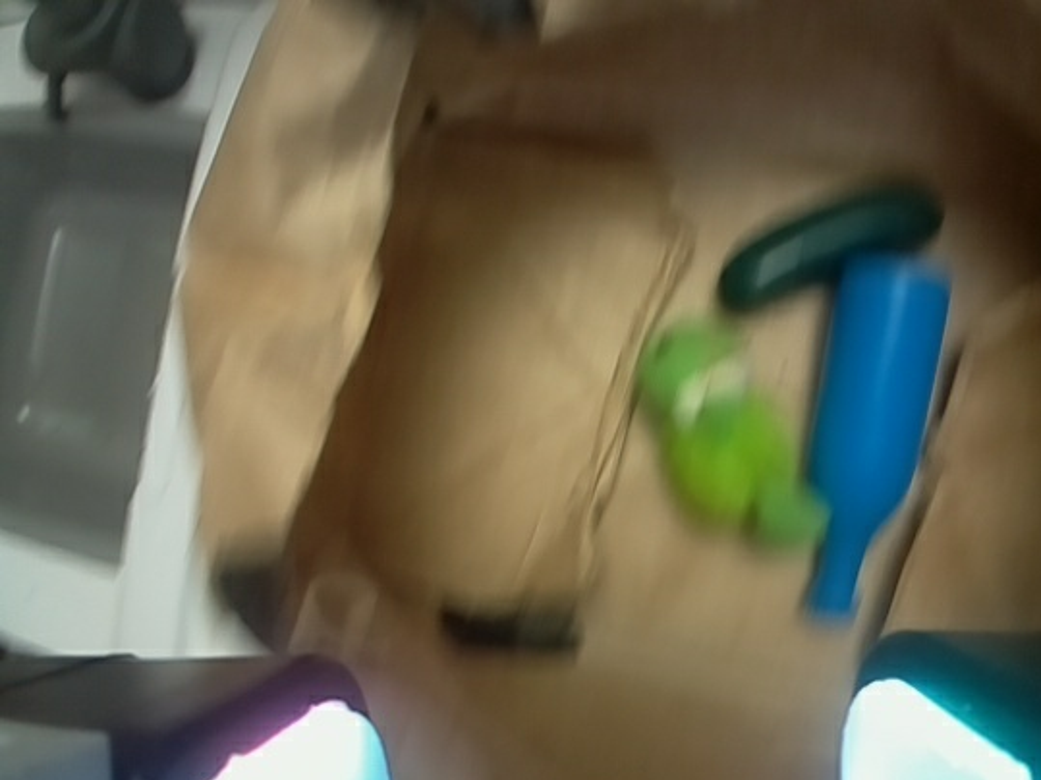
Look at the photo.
Estimate the actual length of the dark green cucumber. I need it in centimeters. Digits only. 7.0
Let me know the depth of the green animal. I need it in centimeters. Digits only. 18.1
What's the minimum gripper opening that fits around the dark green cucumber (centimeters)? Digits only. 2.3
How far is it from the paper bag at (485,389) over to the dark green cucumber at (823,244) (centimeters)? Digits only. 11.6
What is the direct line distance between the green animal at (727,437) and the blue bottle at (872,416) (centimeters)? Digits only. 4.4
